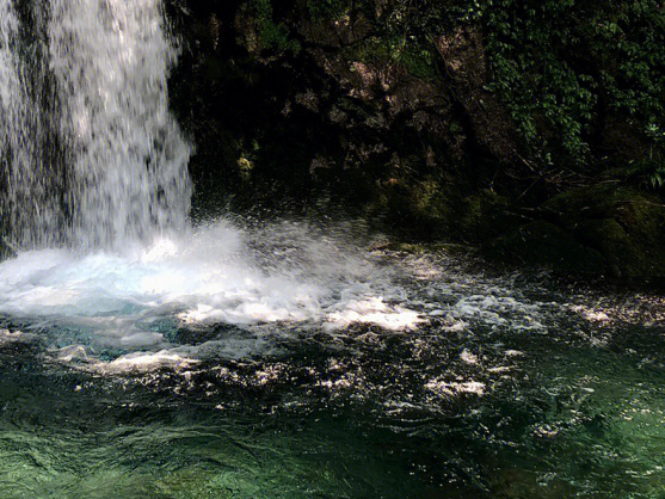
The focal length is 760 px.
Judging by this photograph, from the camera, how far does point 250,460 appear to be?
4.04 m

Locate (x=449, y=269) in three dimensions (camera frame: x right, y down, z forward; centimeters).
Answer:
(105, 16, 690)

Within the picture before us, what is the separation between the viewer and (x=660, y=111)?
7797mm

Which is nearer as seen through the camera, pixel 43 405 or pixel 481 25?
pixel 43 405

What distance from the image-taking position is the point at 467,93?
805 centimetres

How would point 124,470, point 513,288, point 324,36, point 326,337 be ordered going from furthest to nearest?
point 324,36 > point 513,288 > point 326,337 > point 124,470

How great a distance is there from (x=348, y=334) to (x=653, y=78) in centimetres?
468

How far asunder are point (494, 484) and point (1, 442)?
8.52ft

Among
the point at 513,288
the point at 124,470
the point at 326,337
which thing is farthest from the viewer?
the point at 513,288

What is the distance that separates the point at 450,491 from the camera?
3872 millimetres

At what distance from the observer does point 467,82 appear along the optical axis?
26.4 ft

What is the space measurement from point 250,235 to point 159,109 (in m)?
1.63

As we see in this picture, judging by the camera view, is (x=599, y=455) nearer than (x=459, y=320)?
Yes

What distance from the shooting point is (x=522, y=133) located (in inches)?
312

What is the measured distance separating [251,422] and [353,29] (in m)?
4.93

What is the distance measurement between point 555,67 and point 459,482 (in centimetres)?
542

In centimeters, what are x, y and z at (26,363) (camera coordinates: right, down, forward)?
(-200, 74, 497)

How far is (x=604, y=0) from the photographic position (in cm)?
798

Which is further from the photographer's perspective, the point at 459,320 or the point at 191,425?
the point at 459,320

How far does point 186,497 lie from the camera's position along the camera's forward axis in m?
3.72

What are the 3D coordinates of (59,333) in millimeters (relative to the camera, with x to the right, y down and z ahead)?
(-1966, 595, 5444)

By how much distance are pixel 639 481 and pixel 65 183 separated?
555cm

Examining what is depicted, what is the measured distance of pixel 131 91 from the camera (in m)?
7.50
